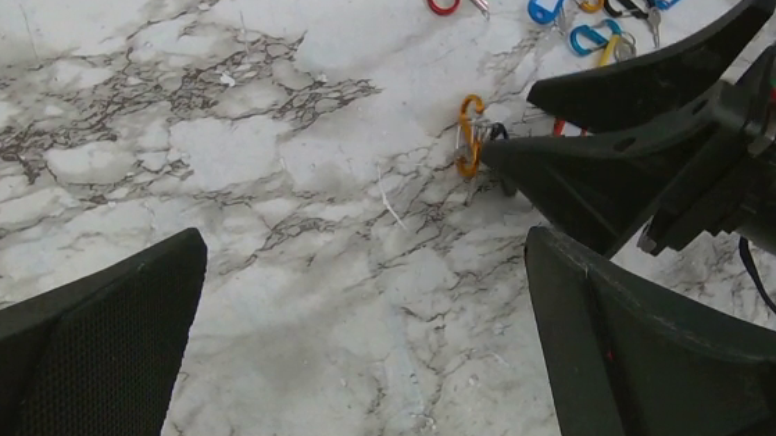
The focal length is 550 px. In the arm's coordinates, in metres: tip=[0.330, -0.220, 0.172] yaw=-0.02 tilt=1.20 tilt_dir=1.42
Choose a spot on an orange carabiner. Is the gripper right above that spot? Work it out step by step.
Orange carabiner: pixel (465, 165)
Where the gripper would land: (281, 290)
Gap right in the image ≈ 0.111 m
Gap up in the image ≈ 0.080 m
Image right, in the arm's axes = (cos(yaw), sin(yaw)) = (cos(-0.02), sin(-0.02)) = (1.000, -0.020)
Image up, in the arm's axes = (-sin(yaw), cos(yaw)) = (0.020, 1.000)
Move = gap right · image right + gap up · image up = 0.111 · (1.000, -0.020) + 0.080 · (0.020, 1.000) = (0.113, 0.078) m
Goal = tip + move = (0.330, -0.220) + (0.113, 0.078) = (0.443, -0.142) m
Length of the move = √(0.113² + 0.078²) = 0.137 m
Lined up (within 0.02 m)? 0.137 ≥ 0.02, so no
